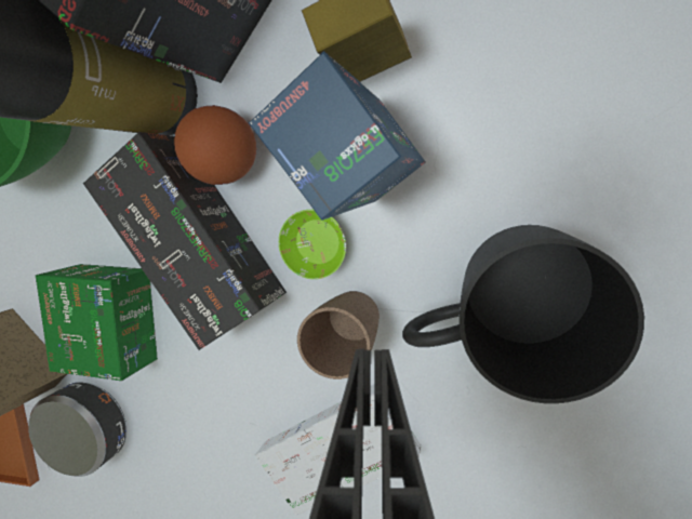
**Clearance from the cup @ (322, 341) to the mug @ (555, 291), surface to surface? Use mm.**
20

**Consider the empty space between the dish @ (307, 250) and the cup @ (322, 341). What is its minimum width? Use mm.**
17

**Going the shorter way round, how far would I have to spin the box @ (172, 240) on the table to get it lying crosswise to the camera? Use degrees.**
55

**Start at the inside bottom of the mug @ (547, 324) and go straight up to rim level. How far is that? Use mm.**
78

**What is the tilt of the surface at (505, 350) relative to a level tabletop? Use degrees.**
88

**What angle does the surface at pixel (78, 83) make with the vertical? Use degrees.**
0

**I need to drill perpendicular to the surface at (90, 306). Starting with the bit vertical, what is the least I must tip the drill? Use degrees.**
0

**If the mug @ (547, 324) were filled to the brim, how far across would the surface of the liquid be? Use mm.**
91

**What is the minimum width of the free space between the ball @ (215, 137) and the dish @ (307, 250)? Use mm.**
45

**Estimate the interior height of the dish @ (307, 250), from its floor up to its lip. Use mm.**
14

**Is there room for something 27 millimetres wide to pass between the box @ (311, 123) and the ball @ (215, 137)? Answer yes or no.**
Yes

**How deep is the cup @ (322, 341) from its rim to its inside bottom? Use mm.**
55

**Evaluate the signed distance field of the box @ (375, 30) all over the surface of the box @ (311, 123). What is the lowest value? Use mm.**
16

